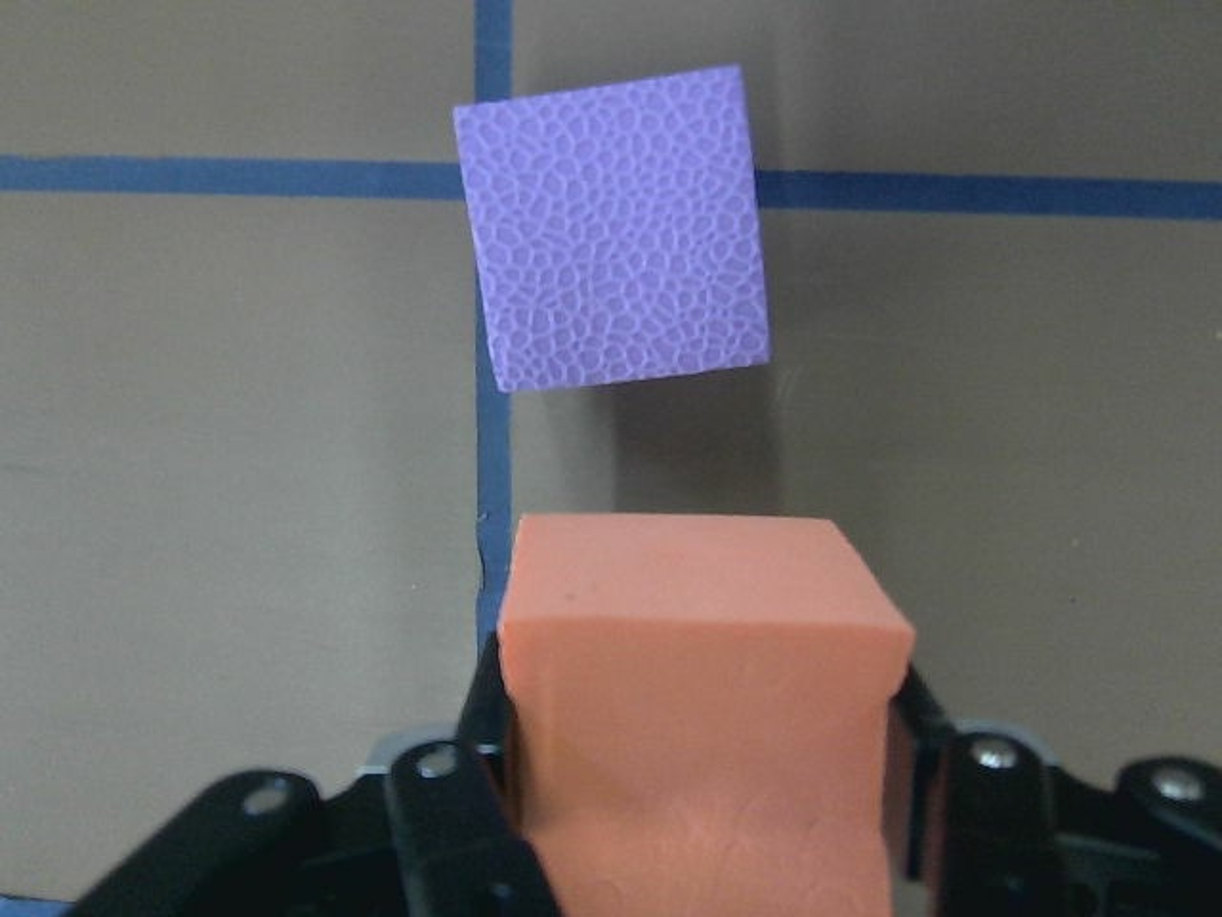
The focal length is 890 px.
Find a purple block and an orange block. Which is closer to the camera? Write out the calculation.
Purple block: at (613, 211), depth ≈ 17.9 cm
Orange block: at (707, 667), depth ≈ 12.8 cm
Depths: 12.8 < 17.9
Closer: orange block
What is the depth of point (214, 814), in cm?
9.8
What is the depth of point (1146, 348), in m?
0.244
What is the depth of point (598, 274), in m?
0.182
